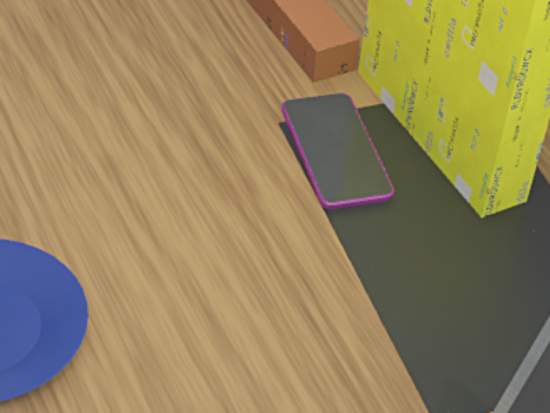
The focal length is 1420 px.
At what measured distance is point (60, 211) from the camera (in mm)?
1220

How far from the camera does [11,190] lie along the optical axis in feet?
4.047

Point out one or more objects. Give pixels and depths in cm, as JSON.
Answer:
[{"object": "phone", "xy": [337, 151], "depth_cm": 128.3}, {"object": "box", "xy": [288, 4], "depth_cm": 138.0}]

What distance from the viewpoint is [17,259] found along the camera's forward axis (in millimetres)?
1162

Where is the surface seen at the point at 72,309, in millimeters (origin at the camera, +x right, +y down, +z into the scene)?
(-159, 81, 1127)

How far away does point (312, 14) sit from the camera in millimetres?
1372

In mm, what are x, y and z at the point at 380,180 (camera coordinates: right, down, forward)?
(94, -23, 1260)

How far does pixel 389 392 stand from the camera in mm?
1106

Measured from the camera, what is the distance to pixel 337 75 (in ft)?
4.499

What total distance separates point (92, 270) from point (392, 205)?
27.0 cm

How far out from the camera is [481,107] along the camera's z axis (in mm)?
1193

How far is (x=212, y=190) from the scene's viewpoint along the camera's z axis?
1250mm
